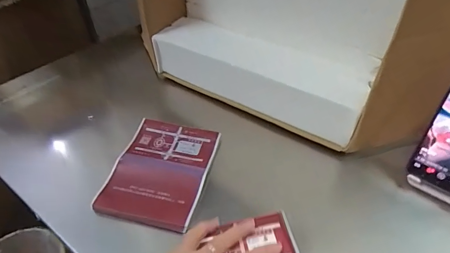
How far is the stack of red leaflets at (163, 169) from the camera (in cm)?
43.4
